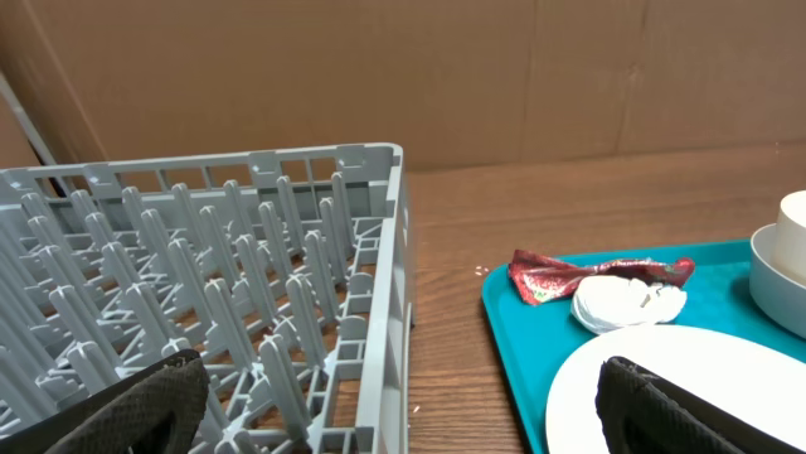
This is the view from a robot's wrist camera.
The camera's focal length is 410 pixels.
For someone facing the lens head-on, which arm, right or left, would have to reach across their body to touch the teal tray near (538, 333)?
right

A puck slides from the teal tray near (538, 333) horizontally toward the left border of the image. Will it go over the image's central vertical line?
yes

